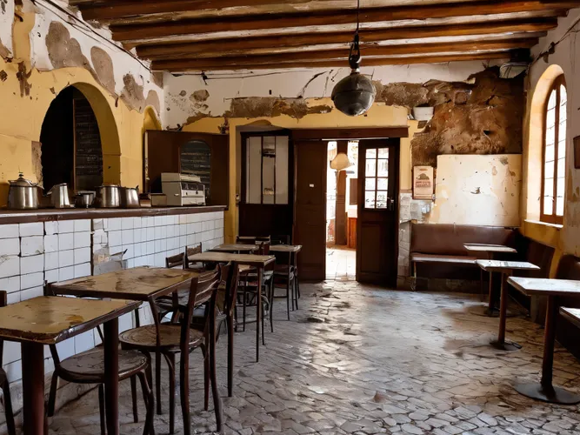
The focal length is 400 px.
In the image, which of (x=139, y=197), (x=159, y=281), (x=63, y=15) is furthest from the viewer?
(x=139, y=197)

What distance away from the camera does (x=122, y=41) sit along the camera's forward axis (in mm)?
5024

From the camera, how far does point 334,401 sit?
8.76 ft

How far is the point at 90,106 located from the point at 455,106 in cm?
548

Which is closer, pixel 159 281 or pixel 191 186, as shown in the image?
pixel 159 281

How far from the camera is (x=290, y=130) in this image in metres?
6.56

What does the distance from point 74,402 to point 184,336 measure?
1.21 m

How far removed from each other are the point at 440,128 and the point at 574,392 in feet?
13.9

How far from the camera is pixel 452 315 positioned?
479 centimetres

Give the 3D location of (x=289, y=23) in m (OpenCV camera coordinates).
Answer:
(-0.01, -2.19, 4.47)

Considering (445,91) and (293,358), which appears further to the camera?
(445,91)

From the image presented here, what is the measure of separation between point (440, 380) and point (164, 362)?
88.3 inches

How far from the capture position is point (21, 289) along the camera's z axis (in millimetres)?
2604

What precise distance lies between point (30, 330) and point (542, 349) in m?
4.06

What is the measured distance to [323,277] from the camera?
21.9 ft

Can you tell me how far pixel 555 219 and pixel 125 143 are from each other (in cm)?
562

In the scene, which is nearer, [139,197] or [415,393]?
[415,393]

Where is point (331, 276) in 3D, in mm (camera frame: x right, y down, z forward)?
(746, 1048, 7141)

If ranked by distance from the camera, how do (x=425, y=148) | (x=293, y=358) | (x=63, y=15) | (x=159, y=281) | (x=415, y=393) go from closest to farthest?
(x=159, y=281) → (x=415, y=393) → (x=293, y=358) → (x=63, y=15) → (x=425, y=148)

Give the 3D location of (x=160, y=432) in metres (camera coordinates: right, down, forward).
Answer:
(-0.74, 1.23, 2.29)

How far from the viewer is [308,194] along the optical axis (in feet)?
21.7

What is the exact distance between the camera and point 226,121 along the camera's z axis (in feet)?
21.7

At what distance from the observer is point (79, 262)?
3.15m
